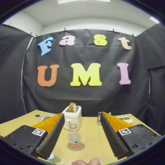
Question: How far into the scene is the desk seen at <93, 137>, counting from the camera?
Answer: Close to 34.7 cm.

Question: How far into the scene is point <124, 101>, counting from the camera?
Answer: Close to 74.7 cm.

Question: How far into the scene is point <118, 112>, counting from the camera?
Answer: Close to 74.1 cm.

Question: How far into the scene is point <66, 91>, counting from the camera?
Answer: Close to 82.0 cm.

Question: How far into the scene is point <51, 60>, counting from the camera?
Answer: Close to 92.8 cm.

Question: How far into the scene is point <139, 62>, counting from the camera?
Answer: Close to 77.4 cm.

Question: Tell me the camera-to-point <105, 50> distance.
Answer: I'd estimate 88.2 cm.

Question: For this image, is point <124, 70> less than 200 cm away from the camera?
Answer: yep

